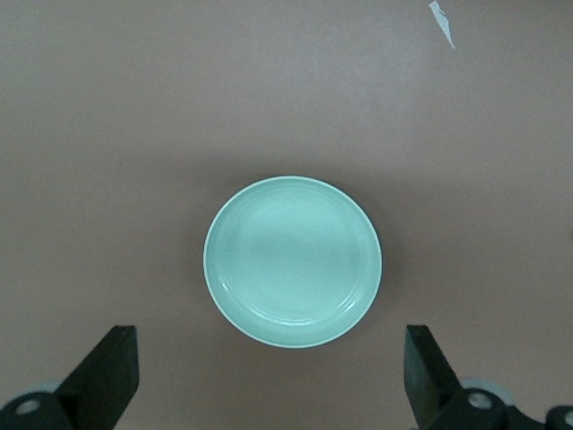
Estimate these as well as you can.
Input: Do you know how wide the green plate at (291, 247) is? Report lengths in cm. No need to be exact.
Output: roughly 20 centimeters
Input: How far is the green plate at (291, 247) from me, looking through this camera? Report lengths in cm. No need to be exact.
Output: roughly 52 centimeters
